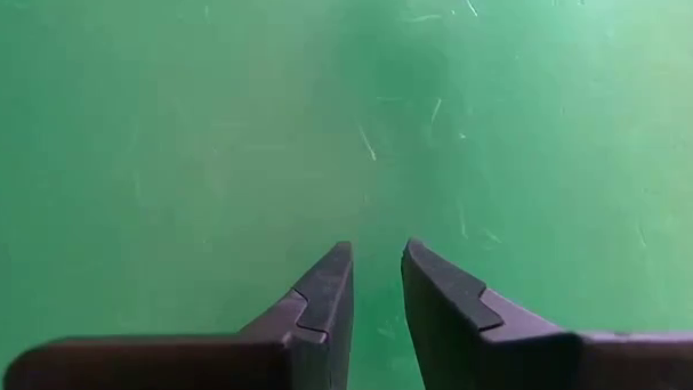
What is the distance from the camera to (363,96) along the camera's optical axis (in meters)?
0.144

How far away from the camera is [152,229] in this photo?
0.133m

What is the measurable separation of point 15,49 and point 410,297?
0.177 metres

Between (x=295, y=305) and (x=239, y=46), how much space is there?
11.8 centimetres

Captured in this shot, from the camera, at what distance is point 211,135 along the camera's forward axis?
14.0cm

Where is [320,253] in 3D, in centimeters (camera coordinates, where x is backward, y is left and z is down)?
(-13.2, 0.9, 2.1)

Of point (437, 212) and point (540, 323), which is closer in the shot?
point (540, 323)

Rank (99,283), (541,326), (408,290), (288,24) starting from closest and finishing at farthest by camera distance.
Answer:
(541,326), (408,290), (99,283), (288,24)

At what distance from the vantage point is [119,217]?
133 mm

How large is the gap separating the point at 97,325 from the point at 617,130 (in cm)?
20.4

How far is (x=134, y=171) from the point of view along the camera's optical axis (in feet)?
0.448

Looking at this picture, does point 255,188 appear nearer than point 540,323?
No

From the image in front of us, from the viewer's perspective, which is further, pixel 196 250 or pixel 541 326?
pixel 196 250

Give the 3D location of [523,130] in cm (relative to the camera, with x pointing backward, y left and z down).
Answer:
(-14.3, -6.9, -2.5)

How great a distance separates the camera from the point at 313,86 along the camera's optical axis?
145 millimetres

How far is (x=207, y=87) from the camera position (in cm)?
14.4

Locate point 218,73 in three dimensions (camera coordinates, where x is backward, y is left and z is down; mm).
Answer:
(-145, 50, -48)

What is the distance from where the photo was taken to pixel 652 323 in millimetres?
130

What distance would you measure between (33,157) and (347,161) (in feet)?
0.385

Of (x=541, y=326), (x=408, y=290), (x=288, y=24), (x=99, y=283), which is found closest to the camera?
(x=541, y=326)

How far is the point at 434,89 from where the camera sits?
14.6 cm

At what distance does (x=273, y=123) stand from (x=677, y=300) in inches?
6.31

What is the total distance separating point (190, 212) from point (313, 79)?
69 mm
